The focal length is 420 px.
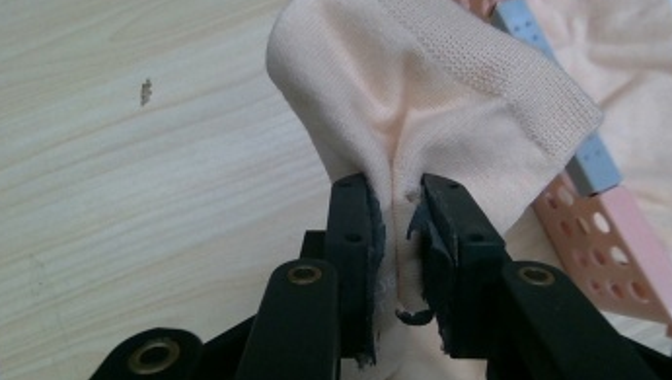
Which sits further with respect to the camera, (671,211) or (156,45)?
(156,45)

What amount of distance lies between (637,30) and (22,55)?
33.7 cm

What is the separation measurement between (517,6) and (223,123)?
159 mm

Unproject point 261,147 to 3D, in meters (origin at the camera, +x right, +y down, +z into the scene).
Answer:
(-0.040, -0.024, 0.236)

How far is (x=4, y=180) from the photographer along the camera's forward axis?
9.28 inches

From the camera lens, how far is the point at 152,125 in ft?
0.786

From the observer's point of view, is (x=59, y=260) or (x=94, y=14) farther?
(x=94, y=14)

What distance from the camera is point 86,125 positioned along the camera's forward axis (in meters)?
0.241

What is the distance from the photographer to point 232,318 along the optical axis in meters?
0.218

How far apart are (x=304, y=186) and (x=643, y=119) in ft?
0.581

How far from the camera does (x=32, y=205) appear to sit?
0.232m

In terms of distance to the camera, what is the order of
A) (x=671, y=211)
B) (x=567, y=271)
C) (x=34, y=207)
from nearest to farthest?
(x=671, y=211) → (x=567, y=271) → (x=34, y=207)

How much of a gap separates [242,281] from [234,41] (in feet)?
0.448

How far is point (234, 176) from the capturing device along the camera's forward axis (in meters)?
0.233

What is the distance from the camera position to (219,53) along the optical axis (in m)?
0.247

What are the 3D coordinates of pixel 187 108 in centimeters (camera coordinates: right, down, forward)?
(-8.2, -4.6, 24.1)

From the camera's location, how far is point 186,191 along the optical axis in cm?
23.2
